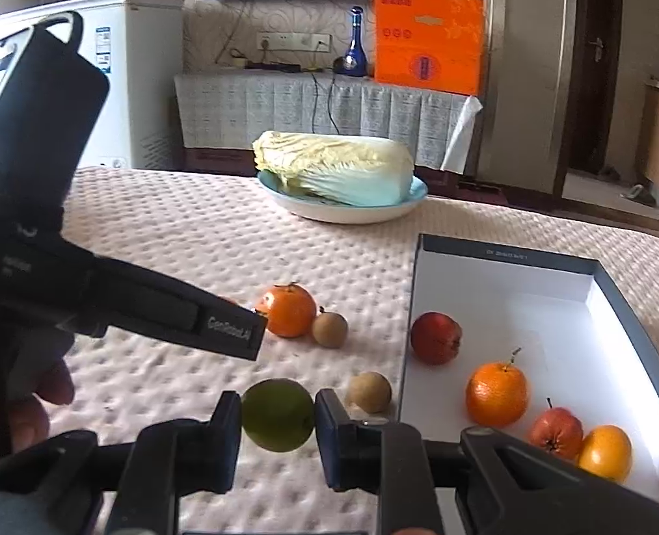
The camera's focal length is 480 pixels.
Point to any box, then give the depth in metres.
x=581, y=350, 0.33 m
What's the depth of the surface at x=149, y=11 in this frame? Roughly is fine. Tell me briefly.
The z-distance from the camera to the surface at x=149, y=11 is 1.68 m.
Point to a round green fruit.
x=277, y=415
